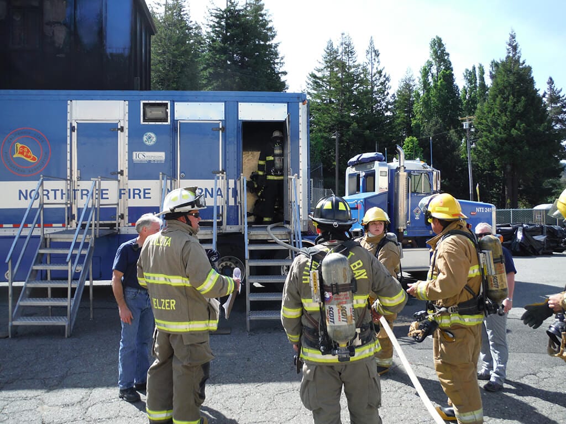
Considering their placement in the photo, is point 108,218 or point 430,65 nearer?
point 108,218

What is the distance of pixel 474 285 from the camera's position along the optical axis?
11.0ft

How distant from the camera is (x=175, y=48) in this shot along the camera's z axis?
3419cm

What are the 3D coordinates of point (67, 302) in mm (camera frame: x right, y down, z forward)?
(-2915, 1228, 5625)

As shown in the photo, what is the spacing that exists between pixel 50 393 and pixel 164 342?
1807 mm

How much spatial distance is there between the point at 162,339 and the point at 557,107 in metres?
70.1

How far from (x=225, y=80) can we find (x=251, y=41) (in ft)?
17.6

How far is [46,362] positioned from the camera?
4.83 meters

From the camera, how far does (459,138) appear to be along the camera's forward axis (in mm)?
54812

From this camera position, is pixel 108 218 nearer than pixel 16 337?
No

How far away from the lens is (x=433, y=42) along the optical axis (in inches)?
2680

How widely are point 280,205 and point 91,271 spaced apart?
357 centimetres

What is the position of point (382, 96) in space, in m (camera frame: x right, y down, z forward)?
(11.48, -13.33, 48.19)

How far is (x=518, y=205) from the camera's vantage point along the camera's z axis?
45.1m

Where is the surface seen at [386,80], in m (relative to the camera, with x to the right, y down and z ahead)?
(12.11, -15.42, 48.94)

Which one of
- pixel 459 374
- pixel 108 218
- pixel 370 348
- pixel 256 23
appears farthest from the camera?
pixel 256 23

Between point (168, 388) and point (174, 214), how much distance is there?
1344 mm

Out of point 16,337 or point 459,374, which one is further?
point 16,337

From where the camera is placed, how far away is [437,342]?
336 centimetres

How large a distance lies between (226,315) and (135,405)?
1.27 metres

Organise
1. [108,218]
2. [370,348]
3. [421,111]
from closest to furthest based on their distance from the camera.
[370,348], [108,218], [421,111]

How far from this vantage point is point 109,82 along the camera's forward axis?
326 inches

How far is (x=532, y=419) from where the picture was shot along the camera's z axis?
3566mm
